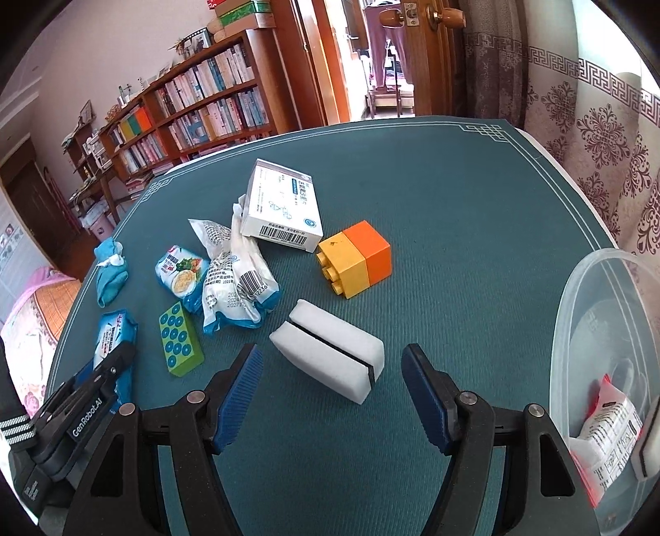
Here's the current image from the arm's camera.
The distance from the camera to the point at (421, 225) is 20.5 cm.
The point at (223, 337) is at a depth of 17.9 cm.
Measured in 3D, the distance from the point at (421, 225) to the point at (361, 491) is 20.1 cm.
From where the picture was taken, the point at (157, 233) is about 30.3 cm away.
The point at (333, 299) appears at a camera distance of 18.0 cm.
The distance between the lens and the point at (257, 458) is 12.2 cm.
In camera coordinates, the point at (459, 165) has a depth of 25.0 cm.
